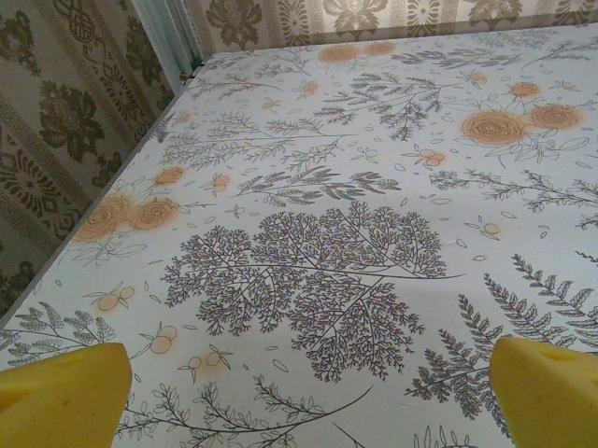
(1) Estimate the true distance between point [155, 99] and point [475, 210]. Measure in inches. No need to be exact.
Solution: roughly 15 inches
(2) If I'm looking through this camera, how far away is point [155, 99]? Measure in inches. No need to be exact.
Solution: Maybe 17 inches.
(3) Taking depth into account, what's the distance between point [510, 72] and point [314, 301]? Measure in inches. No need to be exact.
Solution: Somewhere around 10 inches.
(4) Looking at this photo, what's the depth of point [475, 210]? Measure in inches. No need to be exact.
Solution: It's 8 inches away.
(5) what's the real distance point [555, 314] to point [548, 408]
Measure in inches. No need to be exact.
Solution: ~4 inches
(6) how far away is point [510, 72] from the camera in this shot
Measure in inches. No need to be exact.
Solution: Maybe 11 inches.
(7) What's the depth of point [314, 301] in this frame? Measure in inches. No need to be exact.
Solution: Somewhere near 7 inches.
